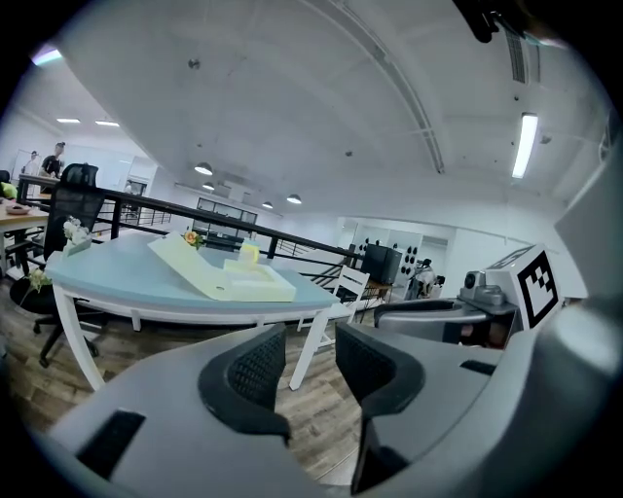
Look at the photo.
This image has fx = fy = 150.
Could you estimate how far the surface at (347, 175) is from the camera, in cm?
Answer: The depth is 442.2 cm.
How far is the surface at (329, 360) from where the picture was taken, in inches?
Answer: The depth is 46.8 in.
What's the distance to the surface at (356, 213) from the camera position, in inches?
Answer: Estimated at 166.4 in.
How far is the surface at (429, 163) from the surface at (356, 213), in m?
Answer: Just about 2.371 m.
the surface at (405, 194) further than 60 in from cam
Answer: yes
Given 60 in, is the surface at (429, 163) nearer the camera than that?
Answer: no
